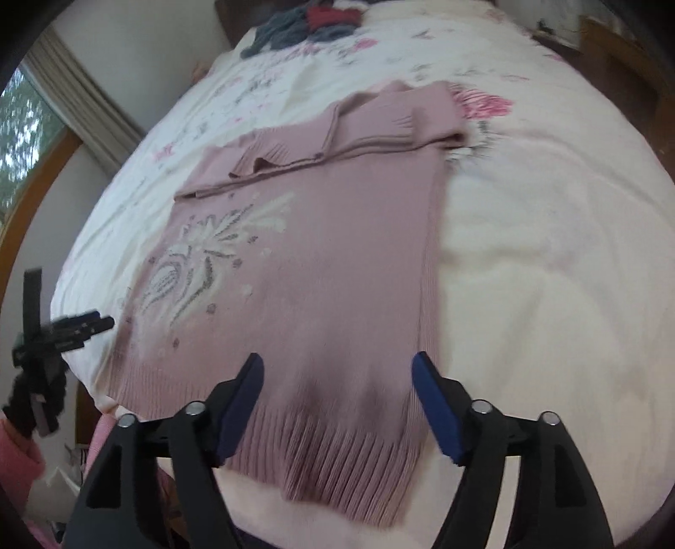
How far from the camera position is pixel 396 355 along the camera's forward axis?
0.180 m

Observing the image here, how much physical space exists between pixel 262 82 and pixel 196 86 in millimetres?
711

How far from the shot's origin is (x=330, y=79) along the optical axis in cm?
47.2

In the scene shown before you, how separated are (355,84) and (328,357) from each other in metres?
0.525

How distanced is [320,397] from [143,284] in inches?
13.58

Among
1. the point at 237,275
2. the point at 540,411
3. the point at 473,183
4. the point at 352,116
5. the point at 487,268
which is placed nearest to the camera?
the point at 540,411

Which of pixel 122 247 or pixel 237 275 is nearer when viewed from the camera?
pixel 237 275

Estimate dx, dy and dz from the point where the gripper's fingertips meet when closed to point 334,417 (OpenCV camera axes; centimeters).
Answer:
(-0.3, 6.2, 4.9)

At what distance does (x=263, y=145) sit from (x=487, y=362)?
0.427 m

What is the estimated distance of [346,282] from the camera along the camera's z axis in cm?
21.9

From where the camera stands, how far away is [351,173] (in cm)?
27.8

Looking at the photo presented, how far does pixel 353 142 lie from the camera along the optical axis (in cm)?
28.7

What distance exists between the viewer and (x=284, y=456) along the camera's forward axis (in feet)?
0.576

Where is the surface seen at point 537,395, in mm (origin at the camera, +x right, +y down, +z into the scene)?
(143, 77, 131)

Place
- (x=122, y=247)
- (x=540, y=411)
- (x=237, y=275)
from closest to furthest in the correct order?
1. (x=540, y=411)
2. (x=237, y=275)
3. (x=122, y=247)

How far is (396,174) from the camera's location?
0.253 metres

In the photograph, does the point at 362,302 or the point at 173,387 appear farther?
the point at 173,387

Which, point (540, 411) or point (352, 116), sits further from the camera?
point (352, 116)

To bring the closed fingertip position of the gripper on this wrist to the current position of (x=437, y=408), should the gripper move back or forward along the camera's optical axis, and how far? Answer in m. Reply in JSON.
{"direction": "back", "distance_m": 0.048}

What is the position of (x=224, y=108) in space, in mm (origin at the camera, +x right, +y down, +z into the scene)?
(-345, -548, 597)

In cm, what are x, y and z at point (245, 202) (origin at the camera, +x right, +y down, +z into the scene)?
(-12.6, -11.7, 32.7)

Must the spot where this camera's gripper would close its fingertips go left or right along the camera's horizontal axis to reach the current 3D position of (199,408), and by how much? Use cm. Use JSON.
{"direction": "left", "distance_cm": 4.7}

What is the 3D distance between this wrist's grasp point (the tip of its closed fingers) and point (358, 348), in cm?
6.6

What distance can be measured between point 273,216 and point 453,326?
22.7cm

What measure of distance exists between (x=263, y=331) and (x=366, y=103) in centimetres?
36.4

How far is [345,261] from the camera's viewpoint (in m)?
0.228

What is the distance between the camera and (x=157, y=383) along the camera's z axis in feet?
0.824
